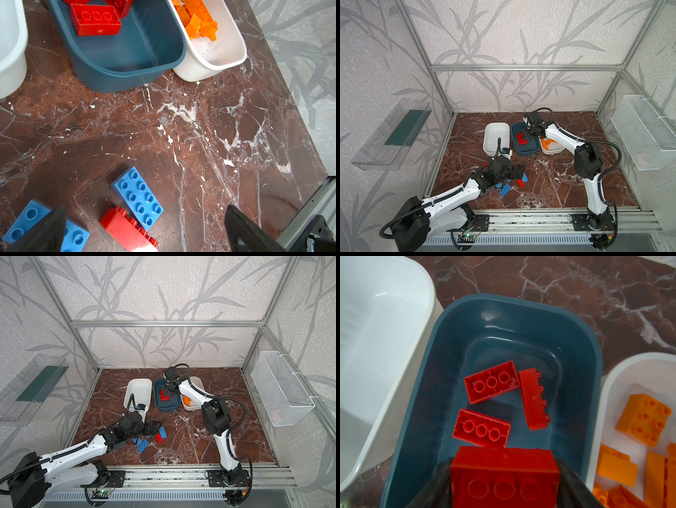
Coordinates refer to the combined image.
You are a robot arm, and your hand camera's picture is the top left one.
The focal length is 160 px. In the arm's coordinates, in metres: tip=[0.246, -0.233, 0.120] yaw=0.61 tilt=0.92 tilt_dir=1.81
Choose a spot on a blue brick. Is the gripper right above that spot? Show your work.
Blue brick: at (138, 198)
Where the gripper would land: (102, 203)
Gap right in the picture ~ 0.038 m
Gap up in the picture ~ 0.005 m
Picture right, in the arm's axes = (cos(yaw), sin(yaw)) = (cos(0.61), sin(0.61)) = (0.820, 0.573)
Picture up, in the arm's axes = (-sin(yaw), cos(yaw)) = (-0.573, 0.820)
Move = gap right * picture right + gap up * picture up = 0.038 * (0.820, 0.573) + 0.005 * (-0.573, 0.820) = (0.028, 0.026) m
Goal = tip + move = (0.246, -0.233) + (0.028, 0.026) = (0.274, -0.207) m
Distance to move = sqrt(0.028**2 + 0.026**2) = 0.038 m
Lined up (within 0.02 m)? 0.038 >= 0.02, so no
